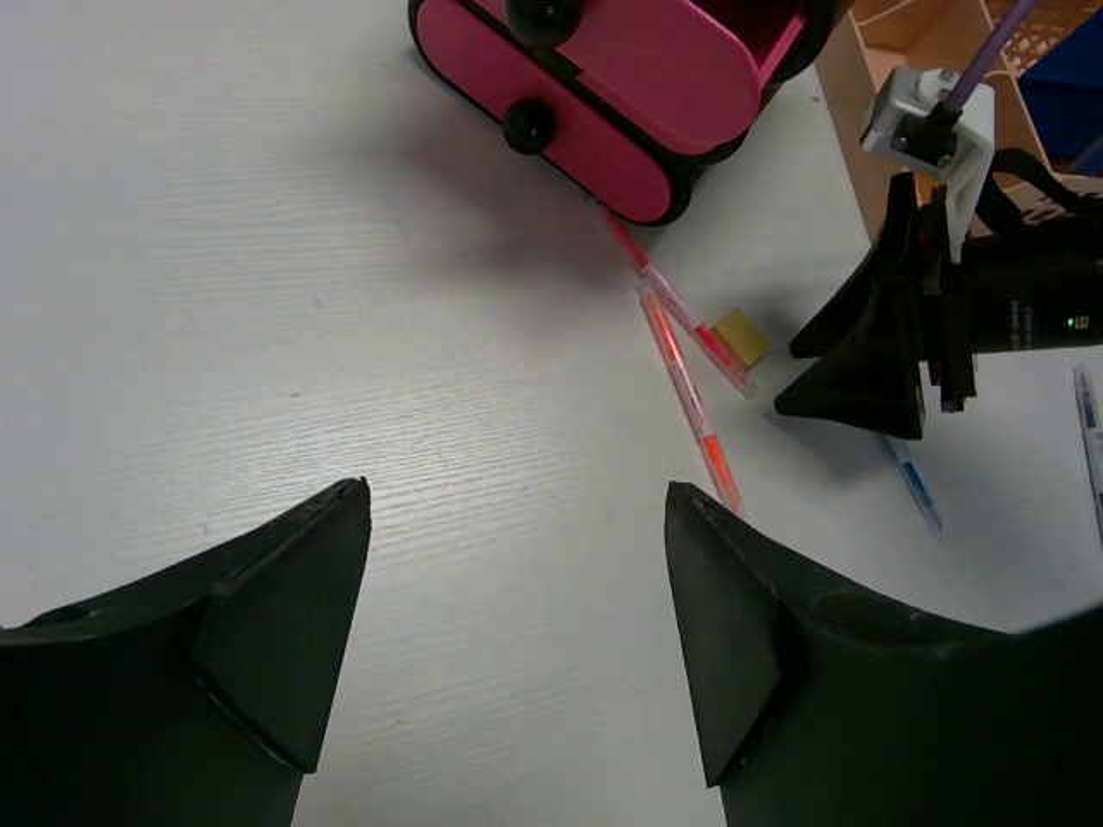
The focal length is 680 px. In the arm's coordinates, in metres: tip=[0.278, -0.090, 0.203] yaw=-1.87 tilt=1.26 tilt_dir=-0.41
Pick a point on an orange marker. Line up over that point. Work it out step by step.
Orange marker: at (657, 317)
Going straight down, the gripper lands at: (405, 591)
Offset right in the picture ~ 0.135 m
Offset up in the picture ~ 0.162 m
Picture right, in the arm's axes = (cos(yaw), sin(yaw)) = (cos(-1.87), sin(-1.87)) = (-0.295, -0.956)
Picture up, in the arm's axes = (-sin(yaw), cos(yaw)) = (0.956, -0.295)
Move = offset right * picture right + offset up * picture up = 0.135 * (-0.295, -0.956) + 0.162 * (0.956, -0.295) = (0.115, -0.177) m
Goal = tip + move = (0.278, -0.090) + (0.115, -0.177) = (0.393, -0.267) m
Length of the move = sqrt(0.115**2 + (-0.177)**2) = 0.211 m
Lined up before the move (within 0.02 m)? 0.211 >= 0.02, so no
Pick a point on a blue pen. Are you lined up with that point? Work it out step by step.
Blue pen: at (909, 472)
Going straight down, the gripper lands at: (405, 591)
Offset right in the picture ~ 0.307 m
Offset up in the picture ~ 0.082 m
Picture right, in the arm's axes = (cos(yaw), sin(yaw)) = (cos(-1.87), sin(-1.87)) = (-0.295, -0.956)
Picture up, in the arm's axes = (-sin(yaw), cos(yaw)) = (0.956, -0.295)
Move = offset right * picture right + offset up * picture up = 0.307 * (-0.295, -0.956) + 0.082 * (0.956, -0.295) = (-0.012, -0.318) m
Goal = tip + move = (0.278, -0.090) + (-0.012, -0.318) = (0.266, -0.408) m
Length of the move = sqrt((-0.012)**2 + (-0.318)**2) = 0.318 m
Lined up (within 0.02 m)? 0.318 >= 0.02, so no
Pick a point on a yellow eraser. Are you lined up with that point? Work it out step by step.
Yellow eraser: at (741, 336)
Going straight down, the gripper lands at: (405, 591)
Offset right in the picture ~ 0.189 m
Offset up in the picture ~ 0.155 m
Picture right, in the arm's axes = (cos(yaw), sin(yaw)) = (cos(-1.87), sin(-1.87)) = (-0.295, -0.956)
Picture up, in the arm's axes = (-sin(yaw), cos(yaw)) = (0.956, -0.295)
Move = offset right * picture right + offset up * picture up = 0.189 * (-0.295, -0.956) + 0.155 * (0.956, -0.295) = (0.092, -0.226) m
Goal = tip + move = (0.278, -0.090) + (0.092, -0.226) = (0.370, -0.316) m
Length of the move = sqrt(0.092**2 + (-0.226)**2) = 0.244 m
Lined up (within 0.02 m)? 0.244 >= 0.02, so no
